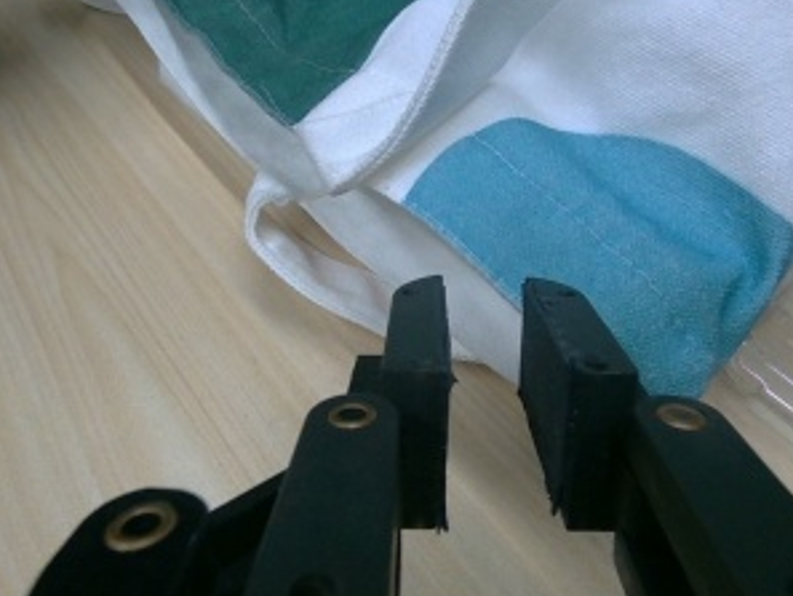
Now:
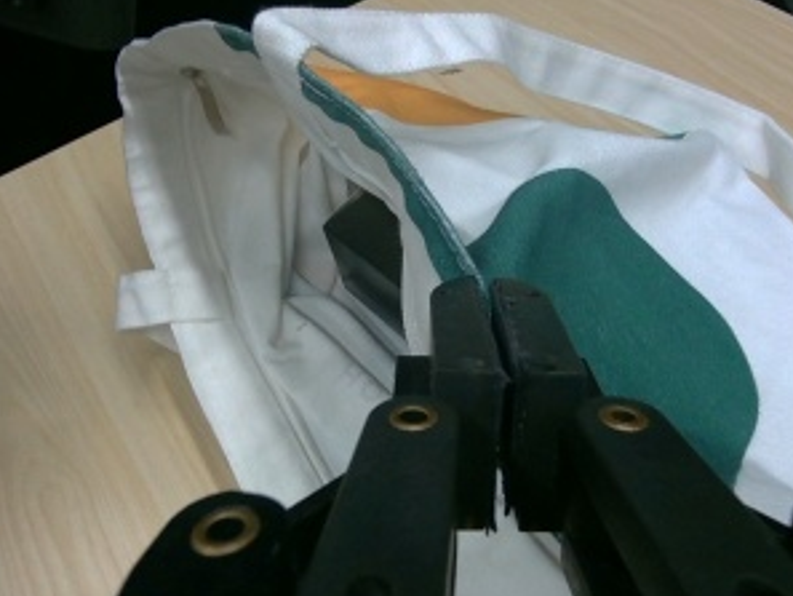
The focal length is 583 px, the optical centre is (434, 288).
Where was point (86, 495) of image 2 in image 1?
[22, 106]
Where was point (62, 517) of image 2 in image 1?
[0, 123]
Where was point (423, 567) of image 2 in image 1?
on the gripper
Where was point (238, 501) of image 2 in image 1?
on the gripper
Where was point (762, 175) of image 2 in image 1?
out of view
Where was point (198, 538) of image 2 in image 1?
on the gripper
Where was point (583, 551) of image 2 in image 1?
on the gripper
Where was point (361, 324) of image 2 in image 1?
out of view
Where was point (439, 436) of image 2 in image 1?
on the gripper
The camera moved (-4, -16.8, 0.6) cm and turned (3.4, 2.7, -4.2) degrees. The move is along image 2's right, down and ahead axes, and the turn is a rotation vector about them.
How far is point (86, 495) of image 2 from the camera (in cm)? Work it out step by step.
In image 1: (22, 106)
Lens distortion: small
With the camera's turn undone = (22, 106) rotated by (-3.4, -2.7, 4.2) degrees = (1, 107)
Shift in y = 107 - 495 = -388 px
Pixels from centre = 107 - 288 = -181 px
Depth = (focal length · move down - pixels from centre · move ahead) / shift = (583 · (-16.8) - (-181) · 0.6) / (-388) = (-9794.4 - (-108.6)) / (-388) = -9685.8 / (-388) = 25.0 cm
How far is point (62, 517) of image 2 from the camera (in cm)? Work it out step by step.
In image 1: (0, 123)
Lens distortion: small
With the camera's turn undone = (0, 123) rotated by (-3.4, -2.7, 4.2) degrees = (-24, 122)
Shift in y = 122 - 517 = -395 px
Pixels from centre = 122 - 288 = -166 px
Depth = (focal length · move down - pixels from centre · move ahead) / shift = (583 · (-16.8) - (-166) · 0.6) / (-395) = (-9794.4 - (-99.6)) / (-395) = -9694.8 / (-395) = 24.5 cm
